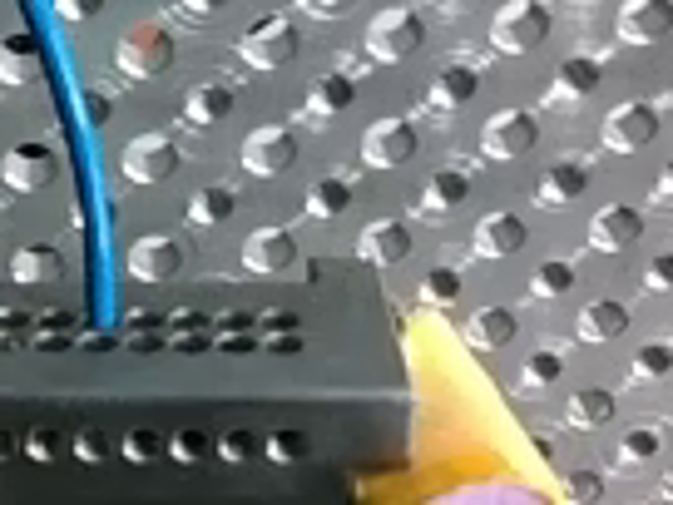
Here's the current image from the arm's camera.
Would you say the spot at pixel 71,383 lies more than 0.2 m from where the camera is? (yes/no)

No

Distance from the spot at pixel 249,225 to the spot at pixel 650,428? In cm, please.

It comes to 9.2 cm.

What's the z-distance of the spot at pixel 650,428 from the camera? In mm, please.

It's roughly 297 mm from the lens.

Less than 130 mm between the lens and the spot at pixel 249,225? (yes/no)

No

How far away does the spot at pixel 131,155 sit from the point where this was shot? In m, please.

0.247 m, roughly.

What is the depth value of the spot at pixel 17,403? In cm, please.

I'd estimate 11.3 cm.

